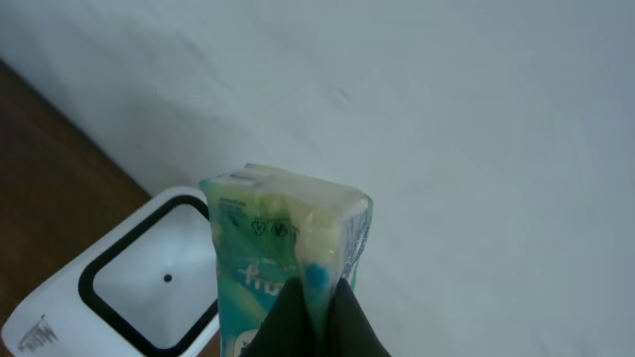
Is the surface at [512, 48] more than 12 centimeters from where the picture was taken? Yes.
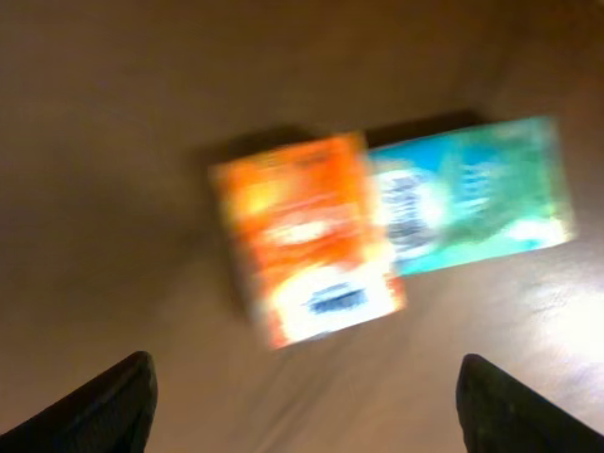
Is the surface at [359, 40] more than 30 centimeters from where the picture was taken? No.
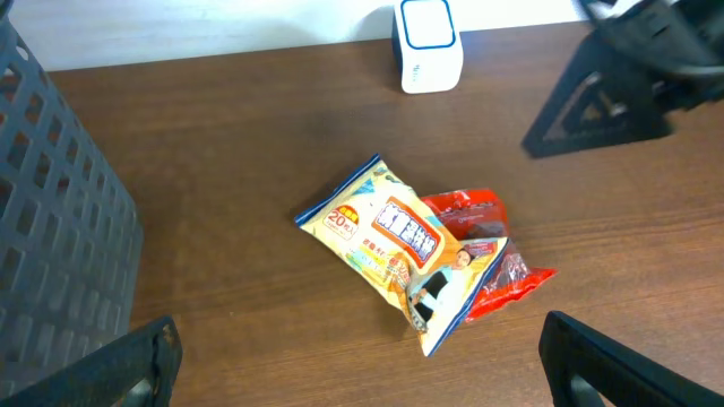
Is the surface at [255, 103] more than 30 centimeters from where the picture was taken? Yes.
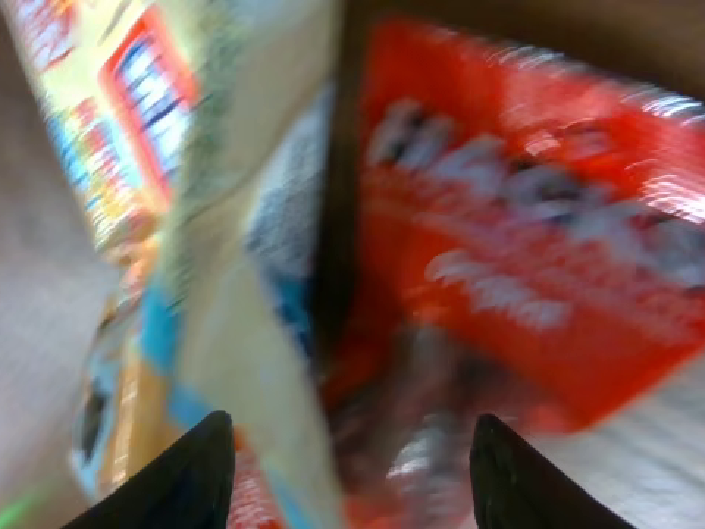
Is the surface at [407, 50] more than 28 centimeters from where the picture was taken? No.
